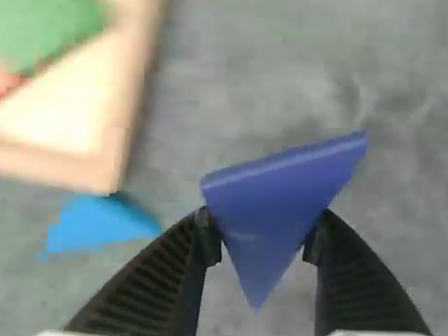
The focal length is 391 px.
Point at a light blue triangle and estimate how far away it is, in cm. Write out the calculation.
Pixel: (95, 221)
Edge pixels: (48, 228), (148, 211)
Apparent span = sqrt((148 - 48)^2 + (228 - 211)^2) = 101 px
Physical span ≈ 4.0 cm
Distance = focal length * physical span / apparent span = 391 * 4.0 / 101 = 15.5 cm
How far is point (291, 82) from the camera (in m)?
0.15
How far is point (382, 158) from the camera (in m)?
0.16
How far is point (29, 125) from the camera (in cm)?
14.7
